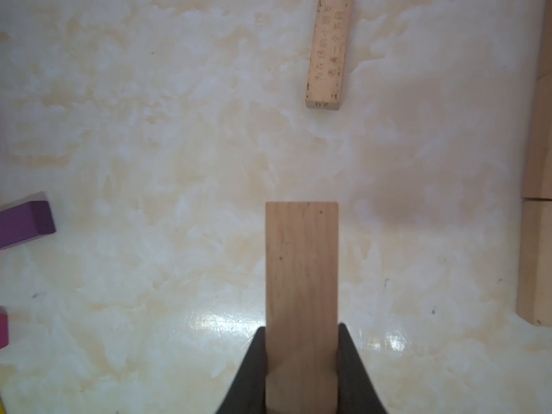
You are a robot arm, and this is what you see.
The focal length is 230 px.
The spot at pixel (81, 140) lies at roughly 222 millimetres from the camera.
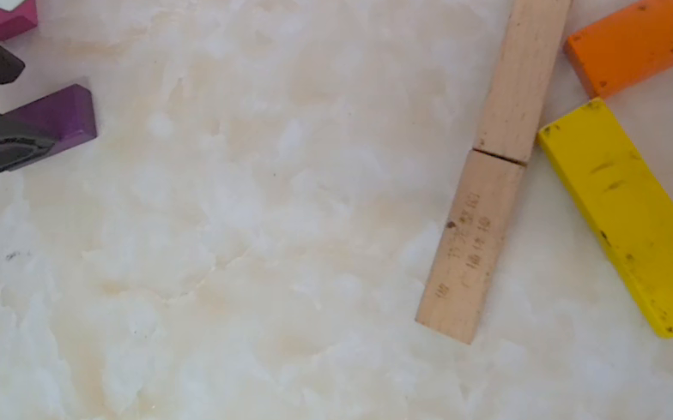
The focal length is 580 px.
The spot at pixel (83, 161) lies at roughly 322 millimetres from the camera.
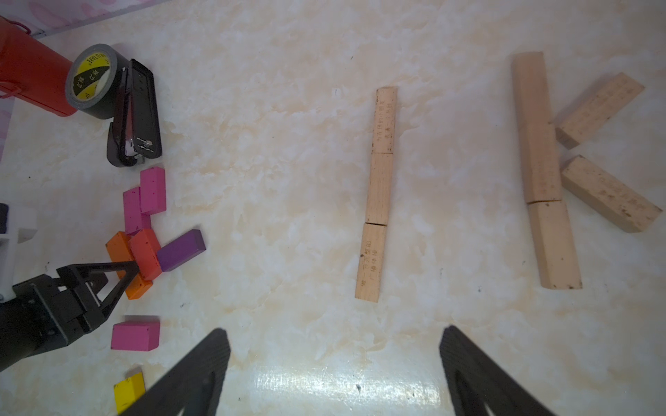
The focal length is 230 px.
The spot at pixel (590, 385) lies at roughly 207 millimetres from the camera.
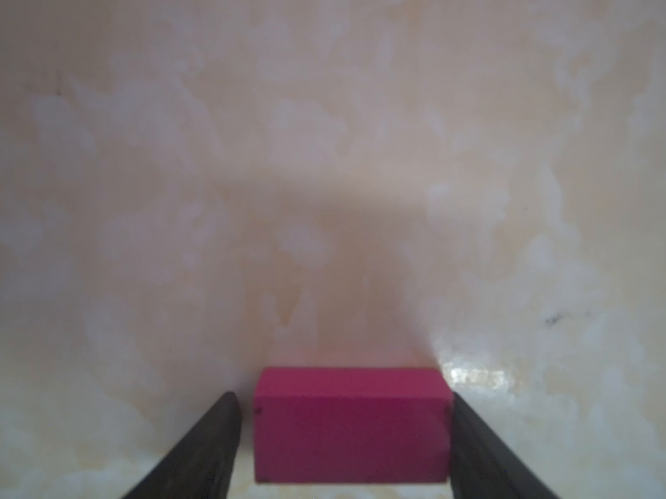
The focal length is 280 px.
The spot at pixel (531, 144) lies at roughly 86 millimetres from the camera.
